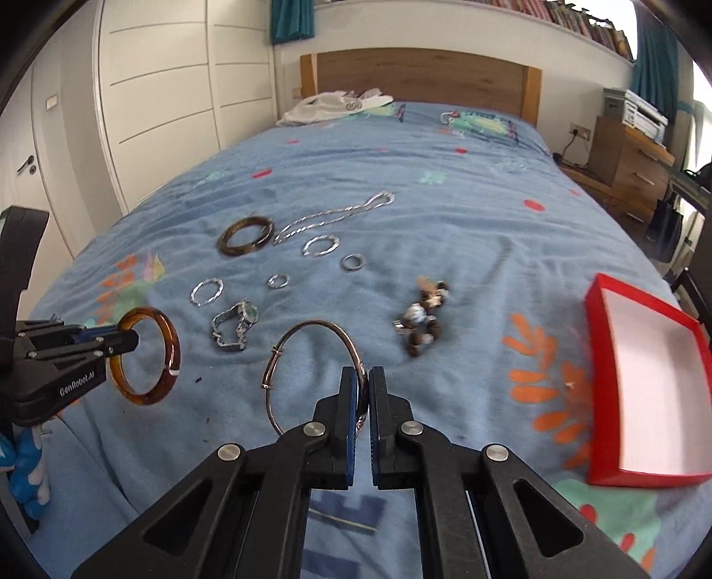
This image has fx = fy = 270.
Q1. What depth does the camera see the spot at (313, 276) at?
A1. 26.3 centimetres

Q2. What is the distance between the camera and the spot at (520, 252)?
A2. 29.0 centimetres

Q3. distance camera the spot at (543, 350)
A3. 18.9 centimetres

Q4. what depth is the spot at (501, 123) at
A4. 99.0 centimetres

